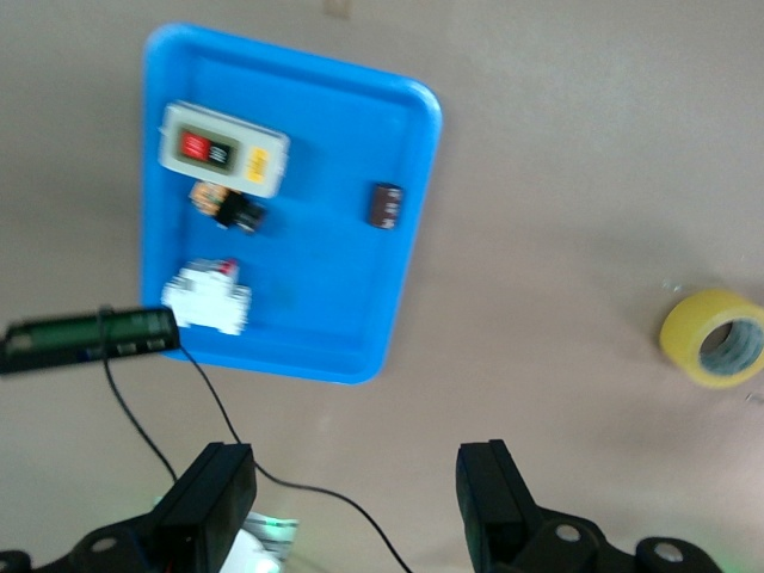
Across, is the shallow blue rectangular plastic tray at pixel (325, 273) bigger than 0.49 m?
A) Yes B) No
B)
